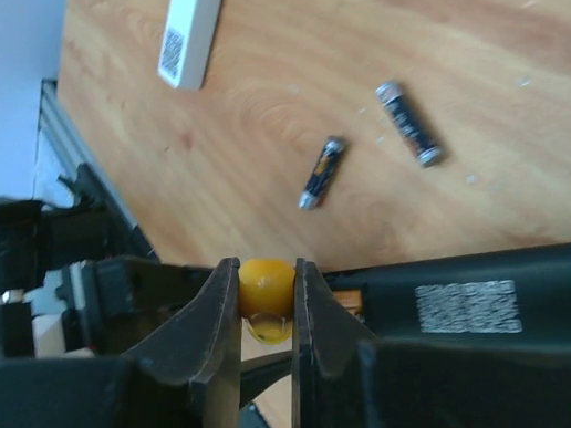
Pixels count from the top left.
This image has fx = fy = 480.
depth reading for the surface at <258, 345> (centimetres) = 31
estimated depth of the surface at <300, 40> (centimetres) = 26
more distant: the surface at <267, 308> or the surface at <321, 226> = surface at <321, 226>
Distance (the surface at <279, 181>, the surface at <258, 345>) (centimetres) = 11
